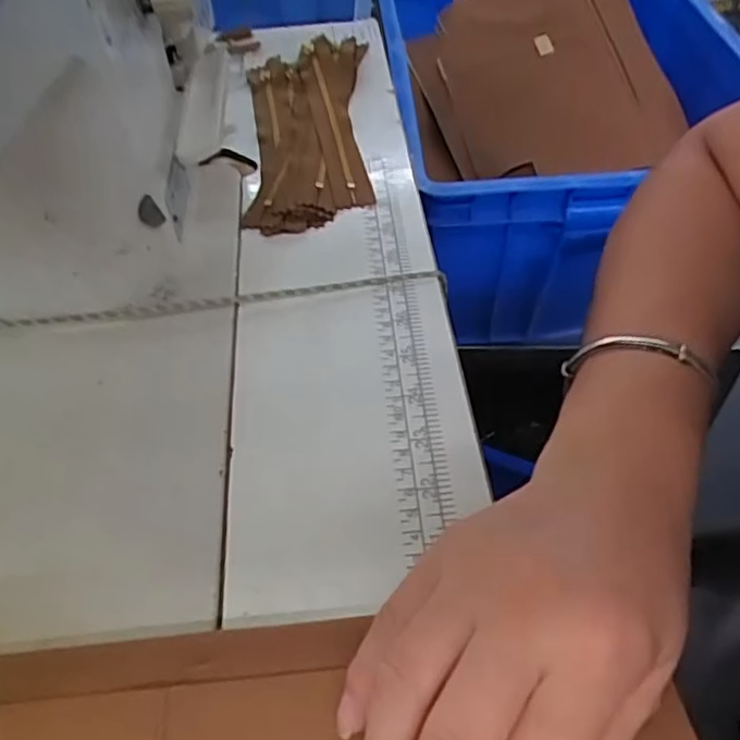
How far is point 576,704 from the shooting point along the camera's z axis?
18.3cm

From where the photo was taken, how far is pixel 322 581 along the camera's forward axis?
26.5cm

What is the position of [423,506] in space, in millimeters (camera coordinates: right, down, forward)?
(23, 57, 285)

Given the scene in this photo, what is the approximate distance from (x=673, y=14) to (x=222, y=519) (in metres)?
0.96

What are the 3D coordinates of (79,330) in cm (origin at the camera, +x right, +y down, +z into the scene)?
(-15.0, -2.1, 35.2)

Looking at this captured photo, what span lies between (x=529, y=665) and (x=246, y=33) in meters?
0.54

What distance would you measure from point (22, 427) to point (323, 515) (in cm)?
15.4

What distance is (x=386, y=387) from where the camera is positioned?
326 millimetres

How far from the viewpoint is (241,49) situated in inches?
22.53

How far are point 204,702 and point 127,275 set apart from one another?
209 millimetres

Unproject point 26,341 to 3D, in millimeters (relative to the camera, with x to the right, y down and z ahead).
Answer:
(-176, -15, 349)

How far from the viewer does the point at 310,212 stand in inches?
15.99

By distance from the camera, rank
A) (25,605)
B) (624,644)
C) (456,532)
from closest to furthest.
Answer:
(624,644), (456,532), (25,605)

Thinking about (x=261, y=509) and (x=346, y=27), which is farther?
(x=346, y=27)

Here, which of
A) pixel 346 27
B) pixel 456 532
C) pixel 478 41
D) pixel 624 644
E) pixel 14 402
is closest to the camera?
pixel 624 644

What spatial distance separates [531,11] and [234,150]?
1.352 feet

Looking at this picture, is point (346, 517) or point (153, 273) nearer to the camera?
point (346, 517)

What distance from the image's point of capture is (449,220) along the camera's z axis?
1.857 ft

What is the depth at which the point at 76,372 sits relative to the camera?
34.0 cm

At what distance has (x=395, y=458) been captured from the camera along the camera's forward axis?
0.30 m

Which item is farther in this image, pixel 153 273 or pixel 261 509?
pixel 153 273

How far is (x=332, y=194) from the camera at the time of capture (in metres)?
0.43

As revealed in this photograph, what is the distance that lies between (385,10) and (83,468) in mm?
712
